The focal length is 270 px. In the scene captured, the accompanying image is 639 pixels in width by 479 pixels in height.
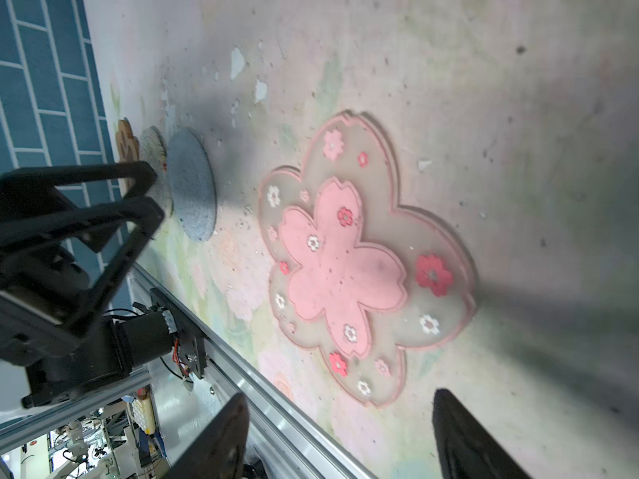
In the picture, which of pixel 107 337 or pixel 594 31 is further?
pixel 107 337

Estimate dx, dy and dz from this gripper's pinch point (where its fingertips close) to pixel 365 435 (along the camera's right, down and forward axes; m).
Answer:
(0.024, 0.064, 0.076)

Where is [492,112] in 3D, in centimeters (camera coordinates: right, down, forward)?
(6.1, -4.2, 9.3)

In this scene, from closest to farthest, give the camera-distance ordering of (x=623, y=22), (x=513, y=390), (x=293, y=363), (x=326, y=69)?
(x=623, y=22) < (x=513, y=390) < (x=326, y=69) < (x=293, y=363)

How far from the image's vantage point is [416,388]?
133 mm

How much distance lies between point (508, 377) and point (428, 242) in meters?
0.059

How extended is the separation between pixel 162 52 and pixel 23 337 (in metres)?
0.274

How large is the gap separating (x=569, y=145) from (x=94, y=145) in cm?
73.9

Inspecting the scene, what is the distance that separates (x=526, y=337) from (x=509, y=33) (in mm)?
99

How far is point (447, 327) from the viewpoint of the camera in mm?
117

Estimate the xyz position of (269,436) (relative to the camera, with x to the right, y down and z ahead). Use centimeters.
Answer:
(-5.0, 18.5, 26.7)

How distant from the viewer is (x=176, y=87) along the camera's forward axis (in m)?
0.283

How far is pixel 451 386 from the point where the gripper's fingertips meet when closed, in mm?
63

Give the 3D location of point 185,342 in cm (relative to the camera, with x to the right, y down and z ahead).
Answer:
(-18.7, 13.6, 38.8)

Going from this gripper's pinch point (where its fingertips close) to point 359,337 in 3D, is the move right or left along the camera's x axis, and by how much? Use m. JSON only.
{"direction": "right", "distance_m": 0.018}

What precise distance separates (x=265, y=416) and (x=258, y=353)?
6.4 centimetres

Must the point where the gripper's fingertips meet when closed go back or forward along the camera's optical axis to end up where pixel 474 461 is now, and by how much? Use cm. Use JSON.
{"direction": "back", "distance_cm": 3.0}

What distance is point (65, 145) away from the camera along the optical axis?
551 mm

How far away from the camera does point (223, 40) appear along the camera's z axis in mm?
210

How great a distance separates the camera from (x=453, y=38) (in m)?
0.099

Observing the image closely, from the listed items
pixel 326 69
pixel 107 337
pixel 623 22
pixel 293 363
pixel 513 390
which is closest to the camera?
pixel 623 22

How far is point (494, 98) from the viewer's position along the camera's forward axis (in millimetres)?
92

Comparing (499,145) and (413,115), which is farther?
(413,115)

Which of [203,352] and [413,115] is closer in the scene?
[413,115]

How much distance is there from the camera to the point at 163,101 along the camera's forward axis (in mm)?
317

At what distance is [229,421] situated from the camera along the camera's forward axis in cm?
7.9

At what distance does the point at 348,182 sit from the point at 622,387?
0.126 meters
